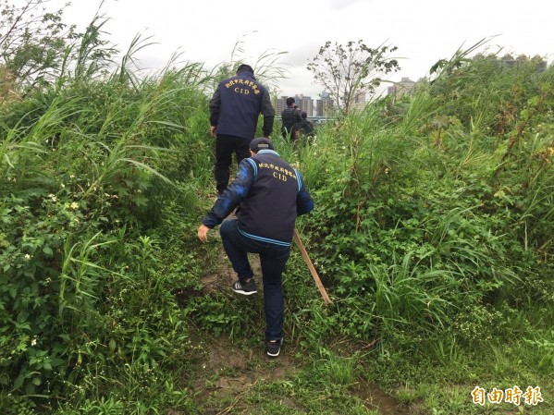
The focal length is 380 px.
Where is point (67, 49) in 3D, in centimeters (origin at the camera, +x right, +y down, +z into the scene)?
(-240, -182, 432)

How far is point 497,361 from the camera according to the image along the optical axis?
9.43 ft

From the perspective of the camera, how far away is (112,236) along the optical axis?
3.05 meters

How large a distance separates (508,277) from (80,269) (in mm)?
3557

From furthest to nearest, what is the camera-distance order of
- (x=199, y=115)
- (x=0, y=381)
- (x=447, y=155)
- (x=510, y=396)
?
(x=199, y=115) → (x=447, y=155) → (x=510, y=396) → (x=0, y=381)

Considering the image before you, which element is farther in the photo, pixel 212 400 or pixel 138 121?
pixel 138 121

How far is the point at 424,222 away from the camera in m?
3.61

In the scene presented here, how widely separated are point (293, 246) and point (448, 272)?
1450mm

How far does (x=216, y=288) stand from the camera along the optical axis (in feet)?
10.9

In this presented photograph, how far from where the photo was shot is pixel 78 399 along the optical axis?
2297 millimetres

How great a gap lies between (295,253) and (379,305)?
99 centimetres

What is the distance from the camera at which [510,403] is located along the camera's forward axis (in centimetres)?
254

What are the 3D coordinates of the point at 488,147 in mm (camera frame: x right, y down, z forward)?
(2784, -790, 4941)

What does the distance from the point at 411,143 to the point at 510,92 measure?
3.19 meters

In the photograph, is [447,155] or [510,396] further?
[447,155]

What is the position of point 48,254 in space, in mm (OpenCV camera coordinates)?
(-1354, 280, 2225)

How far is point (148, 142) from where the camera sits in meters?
4.05

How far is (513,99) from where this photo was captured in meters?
5.47

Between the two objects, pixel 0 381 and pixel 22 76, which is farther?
pixel 22 76

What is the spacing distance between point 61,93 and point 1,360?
10.1 ft

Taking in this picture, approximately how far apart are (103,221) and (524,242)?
3.93 m

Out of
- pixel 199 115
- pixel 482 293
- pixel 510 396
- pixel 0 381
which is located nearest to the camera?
pixel 0 381

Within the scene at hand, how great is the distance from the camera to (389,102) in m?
4.72
